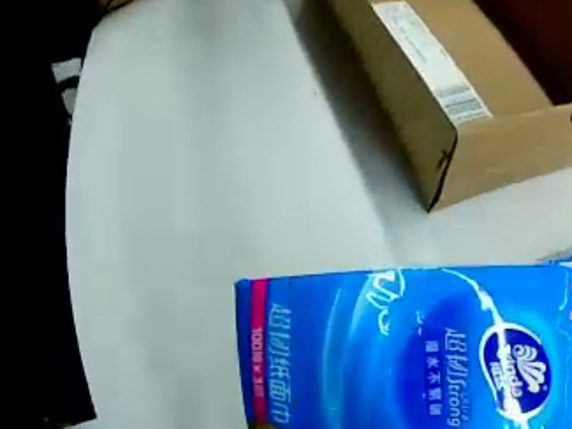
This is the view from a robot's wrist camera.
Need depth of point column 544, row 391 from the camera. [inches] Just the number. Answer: 2.4
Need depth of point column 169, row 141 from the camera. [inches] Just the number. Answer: 11.3
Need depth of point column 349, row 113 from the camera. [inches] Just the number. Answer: 10.1
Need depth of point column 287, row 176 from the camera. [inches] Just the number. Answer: 9.8
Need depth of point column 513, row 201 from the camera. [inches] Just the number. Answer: 8.2
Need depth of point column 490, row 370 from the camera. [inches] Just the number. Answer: 2.6
